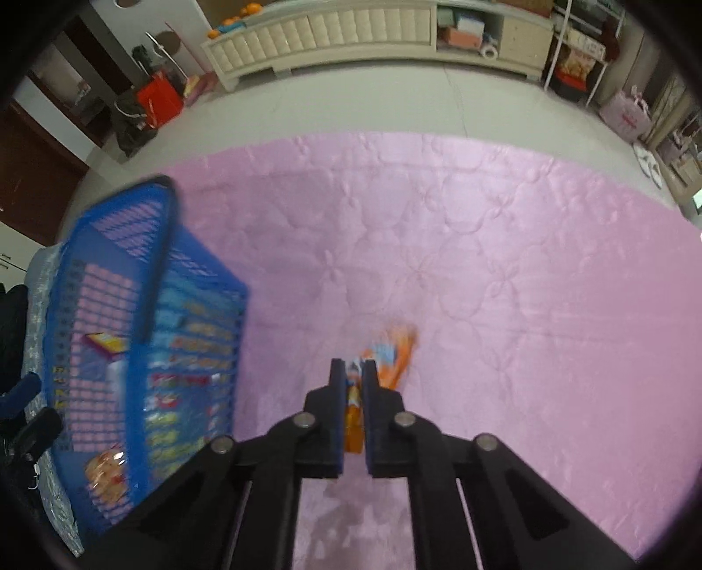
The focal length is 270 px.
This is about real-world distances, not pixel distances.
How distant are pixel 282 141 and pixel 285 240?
142 mm

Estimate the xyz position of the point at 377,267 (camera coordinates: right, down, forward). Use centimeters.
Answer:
(2.0, -2.6, 22.0)

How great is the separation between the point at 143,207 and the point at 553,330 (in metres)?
0.335

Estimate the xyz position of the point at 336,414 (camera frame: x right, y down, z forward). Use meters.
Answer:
(-0.005, 0.040, 0.087)

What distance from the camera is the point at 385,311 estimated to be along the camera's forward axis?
21.0cm

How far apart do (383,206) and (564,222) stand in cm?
19.1

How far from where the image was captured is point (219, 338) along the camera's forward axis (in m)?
0.186

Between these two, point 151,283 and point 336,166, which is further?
point 336,166

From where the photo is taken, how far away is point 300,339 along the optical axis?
21.3 centimetres

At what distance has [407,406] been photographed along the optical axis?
188 millimetres

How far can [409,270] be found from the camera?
0.215 meters

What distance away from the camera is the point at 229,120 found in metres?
0.955

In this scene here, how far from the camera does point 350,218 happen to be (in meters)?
0.236

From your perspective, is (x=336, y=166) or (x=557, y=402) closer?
(x=557, y=402)

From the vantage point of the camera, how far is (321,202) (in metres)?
0.245

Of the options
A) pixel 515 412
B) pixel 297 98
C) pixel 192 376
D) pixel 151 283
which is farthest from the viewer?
pixel 297 98

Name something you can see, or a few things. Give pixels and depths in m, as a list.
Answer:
- pink quilted cloth [483,262]: 0.208 m

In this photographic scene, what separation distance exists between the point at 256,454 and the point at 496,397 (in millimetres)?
183
